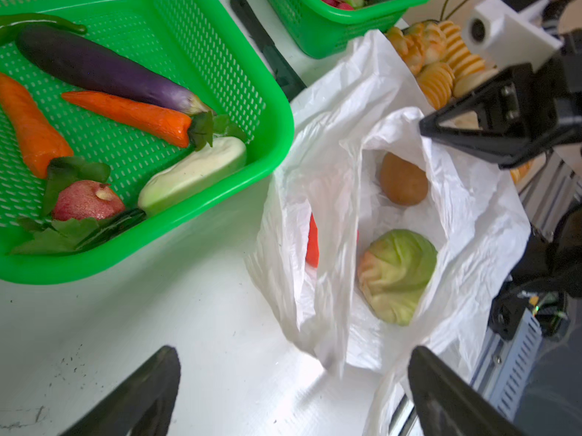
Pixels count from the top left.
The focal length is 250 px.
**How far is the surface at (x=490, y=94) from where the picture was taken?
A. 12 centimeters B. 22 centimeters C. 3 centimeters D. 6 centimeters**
B. 22 centimeters

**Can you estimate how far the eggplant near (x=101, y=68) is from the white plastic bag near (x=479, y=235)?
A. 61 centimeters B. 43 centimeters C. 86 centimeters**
B. 43 centimeters

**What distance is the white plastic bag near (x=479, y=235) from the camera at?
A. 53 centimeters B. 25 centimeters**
B. 25 centimeters

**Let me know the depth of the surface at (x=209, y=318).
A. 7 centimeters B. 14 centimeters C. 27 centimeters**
C. 27 centimeters

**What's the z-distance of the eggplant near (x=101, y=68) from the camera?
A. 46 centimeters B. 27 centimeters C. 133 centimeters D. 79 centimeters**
B. 27 centimeters

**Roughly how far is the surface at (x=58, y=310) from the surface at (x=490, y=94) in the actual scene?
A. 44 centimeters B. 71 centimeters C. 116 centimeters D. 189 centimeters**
A. 44 centimeters

